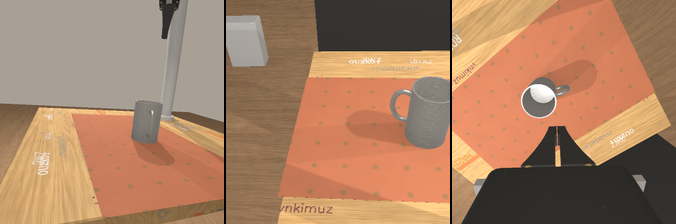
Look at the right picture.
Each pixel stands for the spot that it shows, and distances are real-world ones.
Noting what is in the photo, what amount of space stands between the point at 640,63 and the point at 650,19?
0.851m

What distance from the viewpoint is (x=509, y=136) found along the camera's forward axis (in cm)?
47.0

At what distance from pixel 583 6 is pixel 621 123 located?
13.53 inches

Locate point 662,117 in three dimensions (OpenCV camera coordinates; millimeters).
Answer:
(307, 18, 477)

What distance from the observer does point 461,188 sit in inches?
56.89

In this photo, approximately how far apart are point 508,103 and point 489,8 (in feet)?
0.802

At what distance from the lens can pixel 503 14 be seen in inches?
13.78

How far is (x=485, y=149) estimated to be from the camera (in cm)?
48.3

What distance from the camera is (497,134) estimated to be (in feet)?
1.524

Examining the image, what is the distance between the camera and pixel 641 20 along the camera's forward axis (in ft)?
3.319

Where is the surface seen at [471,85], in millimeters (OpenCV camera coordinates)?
(-269, -76, 405)

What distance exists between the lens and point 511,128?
1.511ft

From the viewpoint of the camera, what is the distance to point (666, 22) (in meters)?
1.026

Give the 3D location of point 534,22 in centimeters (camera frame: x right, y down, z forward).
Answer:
(-7.6, -22.5, 36.0)

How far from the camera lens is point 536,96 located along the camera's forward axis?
1.391 ft

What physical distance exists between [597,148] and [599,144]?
0.016 meters

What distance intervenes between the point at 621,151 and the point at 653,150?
0.252m

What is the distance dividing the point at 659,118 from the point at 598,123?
0.626 feet
